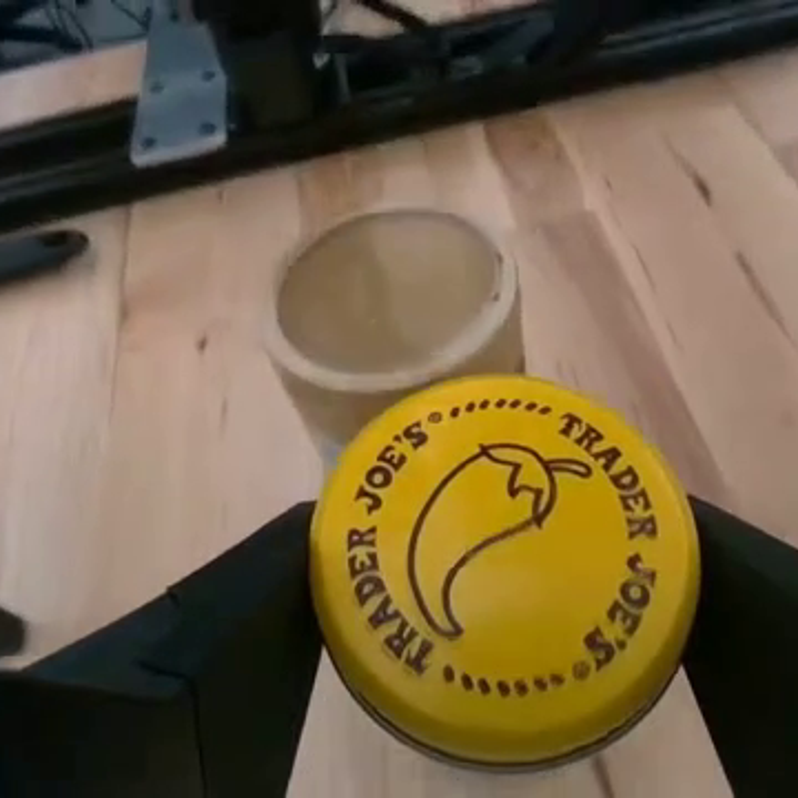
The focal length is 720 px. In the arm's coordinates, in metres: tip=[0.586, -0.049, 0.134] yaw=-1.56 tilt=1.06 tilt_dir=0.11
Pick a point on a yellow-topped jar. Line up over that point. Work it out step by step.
Yellow-topped jar: at (499, 570)
Where the gripper would land: (502, 531)
Gap right in the image ≈ 0.000 m
Gap up in the image ≈ -0.017 m
Image right, in the arm's axes = (cos(yaw), sin(yaw)) = (cos(-1.56), sin(-1.56)) = (0.011, -1.000)
Image up, in the arm's axes = (-sin(yaw), cos(yaw)) = (1.000, 0.011)
Move = gap right × image right + gap up × image up = 0.000 × (0.011, -1.000) + (-0.017) × (1.000, 0.011) = (-0.017, 0.000) m
Goal = tip + move = (0.586, -0.049) + (-0.017, 0.000) = (0.569, -0.049) m
Distance to move = √((-0.017)² + 0.000²) = 0.017 m
Lined up to begin with (within 0.02 m)? 0.017 < 0.02, so yes
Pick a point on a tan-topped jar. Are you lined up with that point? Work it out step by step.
Tan-topped jar: at (395, 311)
Where the gripper would land: (502, 531)
Gap right in the image ≈ -0.021 m
Gap up in the image ≈ 0.062 m
Image right, in the arm's axes = (cos(yaw), sin(yaw)) = (cos(-1.56), sin(-1.56)) = (0.011, -1.000)
Image up, in the arm's axes = (-sin(yaw), cos(yaw)) = (1.000, 0.011)
Move = gap right × image right + gap up × image up = -0.021 × (0.011, -1.000) + 0.062 × (1.000, 0.011) = (0.062, 0.022) m
Goal = tip + move = (0.586, -0.049) + (0.062, 0.022) = (0.648, -0.027) m
Distance to move = √(0.062² + 0.022²) = 0.066 m
Lined up (within 0.02 m)? 0.066 ≥ 0.02, so no
